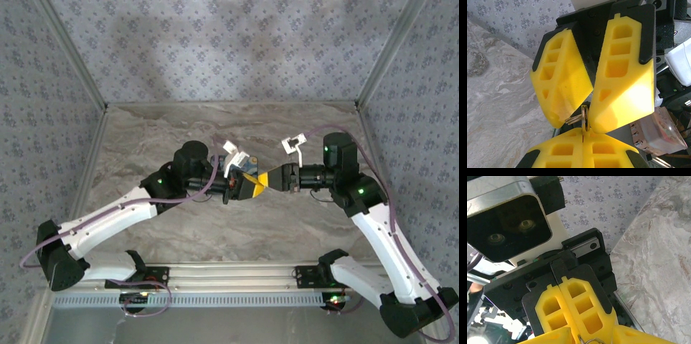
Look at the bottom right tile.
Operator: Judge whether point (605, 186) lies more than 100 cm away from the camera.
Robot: no
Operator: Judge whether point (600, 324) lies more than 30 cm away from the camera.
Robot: no
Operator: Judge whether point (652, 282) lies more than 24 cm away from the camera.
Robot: yes
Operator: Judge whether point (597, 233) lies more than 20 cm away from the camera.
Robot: no
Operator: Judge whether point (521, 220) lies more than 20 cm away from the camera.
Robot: no
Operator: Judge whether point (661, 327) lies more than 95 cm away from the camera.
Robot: no
